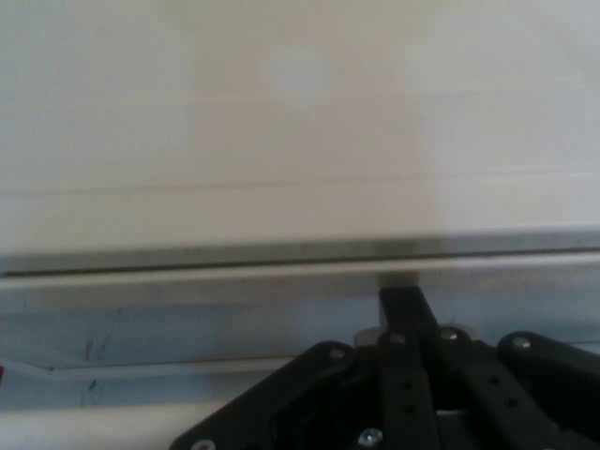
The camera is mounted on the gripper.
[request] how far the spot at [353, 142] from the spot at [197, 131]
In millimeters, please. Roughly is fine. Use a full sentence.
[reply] distance from the spot at [353, 142] to the spot at [197, 131] is roughly 51 millimeters
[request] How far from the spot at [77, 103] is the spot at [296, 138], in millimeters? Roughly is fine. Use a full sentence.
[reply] The spot at [77, 103] lies at a distance from the spot at [296, 138] of about 75 millimeters.
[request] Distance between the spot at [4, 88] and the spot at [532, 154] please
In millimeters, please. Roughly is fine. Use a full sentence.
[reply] The vector from the spot at [4, 88] to the spot at [532, 154] has a length of 175 millimeters.
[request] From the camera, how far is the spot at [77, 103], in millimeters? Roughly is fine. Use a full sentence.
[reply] The camera sees the spot at [77, 103] at a depth of 190 millimeters.
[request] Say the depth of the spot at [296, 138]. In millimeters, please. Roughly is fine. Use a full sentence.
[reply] Looking through the camera, the spot at [296, 138] is about 179 millimeters away.
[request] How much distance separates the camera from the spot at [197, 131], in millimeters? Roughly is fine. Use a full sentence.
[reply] The range from the camera to the spot at [197, 131] is 184 millimeters.
